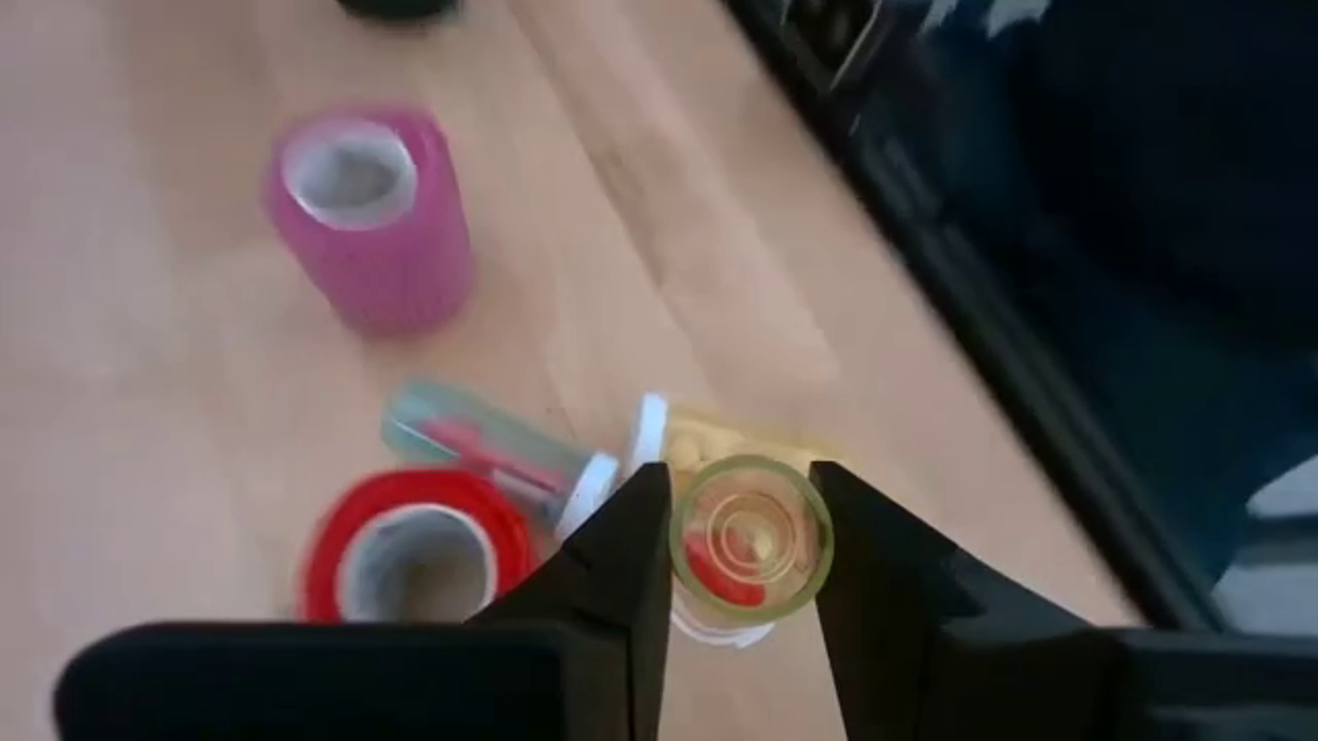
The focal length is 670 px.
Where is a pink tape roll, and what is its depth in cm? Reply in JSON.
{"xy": [373, 221], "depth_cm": 17.4}
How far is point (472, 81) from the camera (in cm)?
27.0
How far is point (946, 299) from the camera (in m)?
0.27
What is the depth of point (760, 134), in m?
0.29
